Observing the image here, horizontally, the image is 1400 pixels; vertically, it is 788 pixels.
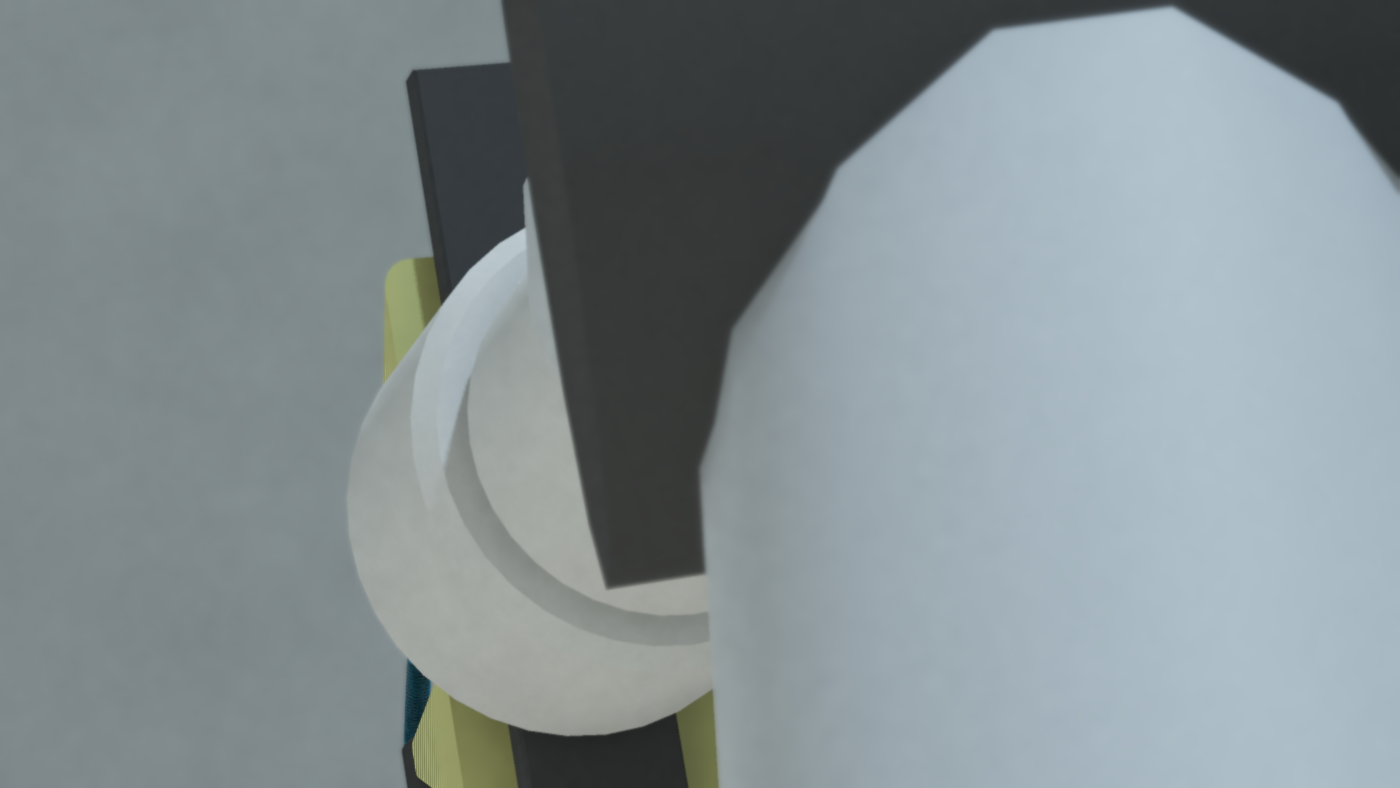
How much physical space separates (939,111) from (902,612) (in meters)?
0.05

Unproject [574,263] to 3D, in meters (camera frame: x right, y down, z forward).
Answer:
(-0.010, -0.011, 0.363)

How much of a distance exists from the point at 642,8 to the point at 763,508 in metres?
0.04

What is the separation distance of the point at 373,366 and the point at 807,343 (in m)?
1.38

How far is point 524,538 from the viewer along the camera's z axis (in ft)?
1.71

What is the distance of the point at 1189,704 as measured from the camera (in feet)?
1.04

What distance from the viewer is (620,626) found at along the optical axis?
0.53 m

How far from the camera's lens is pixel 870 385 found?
0.34 metres

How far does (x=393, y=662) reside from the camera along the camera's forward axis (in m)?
1.68

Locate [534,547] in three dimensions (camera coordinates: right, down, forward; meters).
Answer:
(-0.020, 0.018, 0.522)

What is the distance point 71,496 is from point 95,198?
0.13 metres

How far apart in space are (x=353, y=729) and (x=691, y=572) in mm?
1280

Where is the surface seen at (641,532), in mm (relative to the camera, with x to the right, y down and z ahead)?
(-5, 12, 380)

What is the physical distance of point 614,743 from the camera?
1.889 feet

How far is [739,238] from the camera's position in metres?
0.36

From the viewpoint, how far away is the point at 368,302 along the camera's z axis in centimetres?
173.6

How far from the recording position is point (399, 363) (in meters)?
0.56

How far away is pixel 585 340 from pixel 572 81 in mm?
22
